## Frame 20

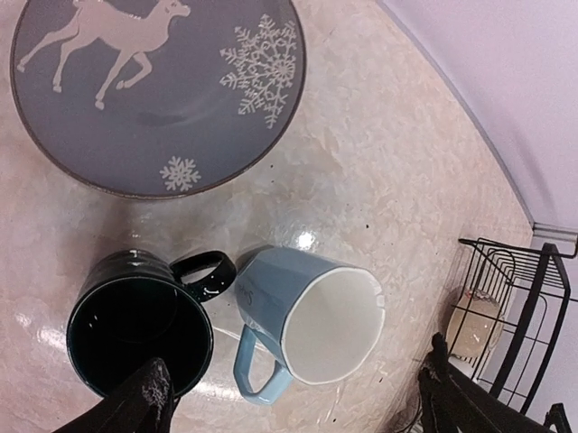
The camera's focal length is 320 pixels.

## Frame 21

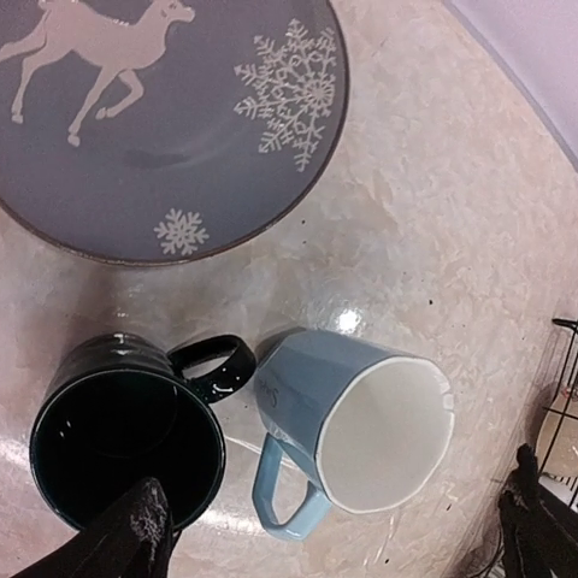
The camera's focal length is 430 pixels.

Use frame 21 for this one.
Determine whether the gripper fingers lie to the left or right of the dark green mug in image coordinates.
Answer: right
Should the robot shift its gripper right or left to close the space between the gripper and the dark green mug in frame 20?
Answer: left
